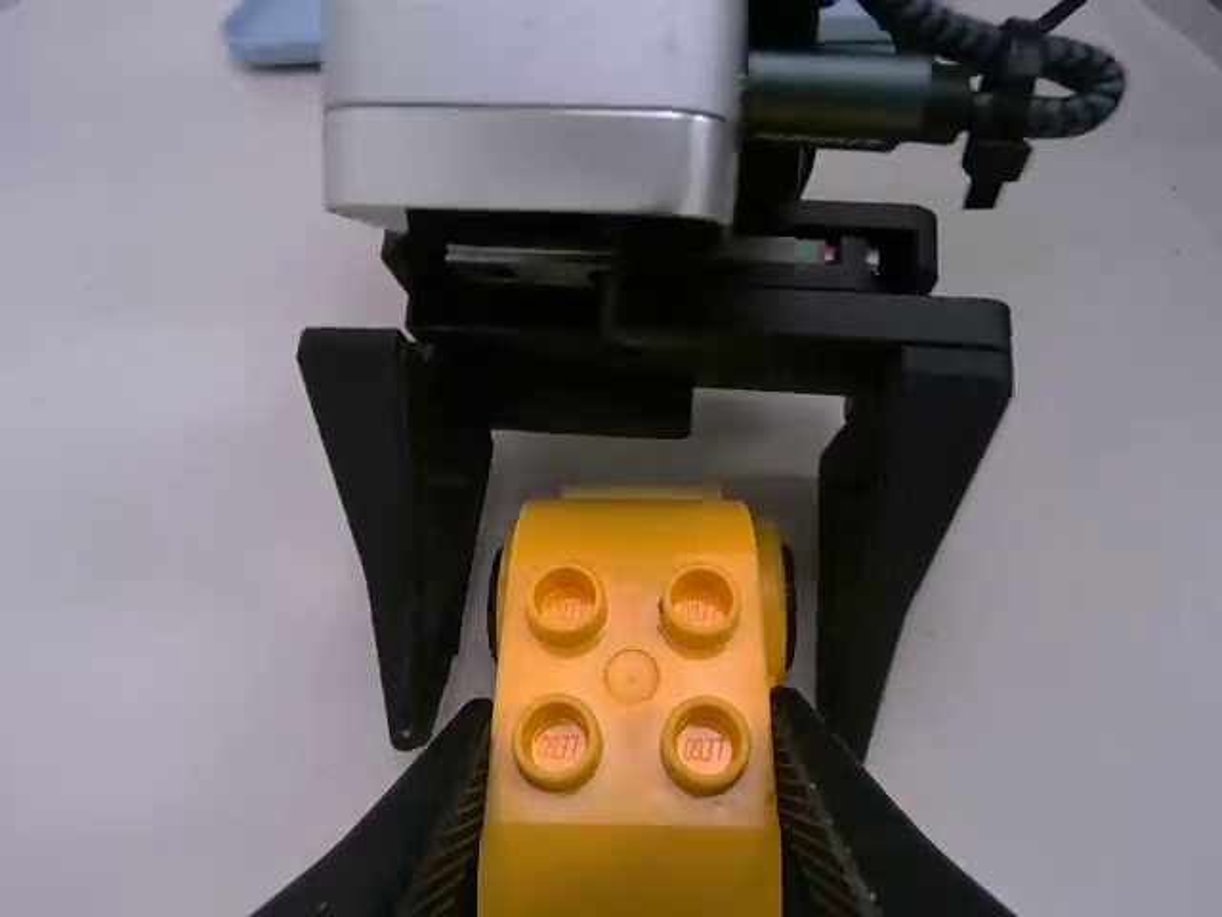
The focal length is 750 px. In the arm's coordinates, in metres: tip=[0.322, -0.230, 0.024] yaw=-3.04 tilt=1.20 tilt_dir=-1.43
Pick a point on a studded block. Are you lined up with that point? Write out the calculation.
Studded block: at (632, 669)
Spot straight below the gripper: (631, 736)
Offset right in the image ≈ 0.001 m
Offset up in the image ≈ 0.002 m
Image right, in the arm's axes = (cos(yaw), sin(yaw)) = (cos(-3.04), sin(-3.04)) = (-0.995, -0.101)
Image up, in the arm's axes = (-sin(yaw), cos(yaw)) = (0.101, -0.995)
Move = offset right * image right + offset up * image up = 0.001 * (-0.995, -0.101) + 0.002 * (0.101, -0.995) = (-0.001, -0.002) m
Target = tip + move = (0.322, -0.230) + (-0.001, -0.002) = (0.321, -0.232) m
Distance to move = sqrt((-0.001)^2 + (-0.002)^2) = 0.002 m
Lined up (within 0.02 m)? 0.002 < 0.02, so yes
